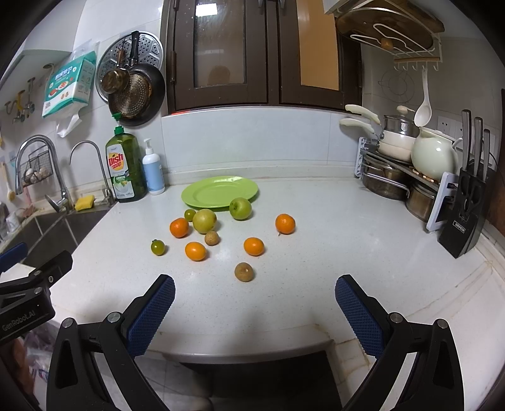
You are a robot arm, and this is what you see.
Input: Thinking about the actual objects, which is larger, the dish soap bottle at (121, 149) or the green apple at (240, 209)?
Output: the dish soap bottle
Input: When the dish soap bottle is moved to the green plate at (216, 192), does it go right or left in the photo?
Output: right
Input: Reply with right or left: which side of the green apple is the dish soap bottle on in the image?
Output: left
